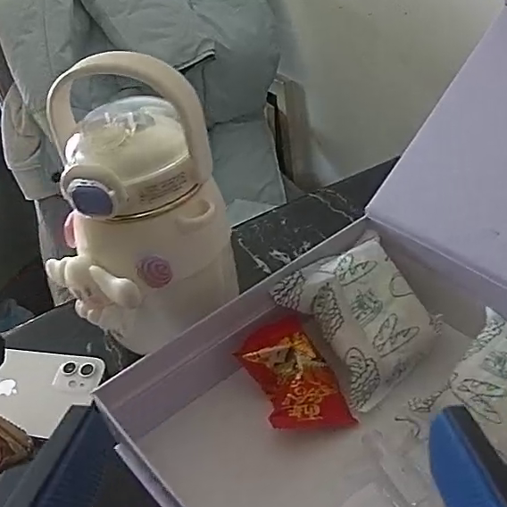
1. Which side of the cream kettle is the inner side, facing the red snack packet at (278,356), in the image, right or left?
Right
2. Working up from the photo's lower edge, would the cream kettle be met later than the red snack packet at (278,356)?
Yes
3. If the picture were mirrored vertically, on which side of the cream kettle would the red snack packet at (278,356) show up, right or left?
Right
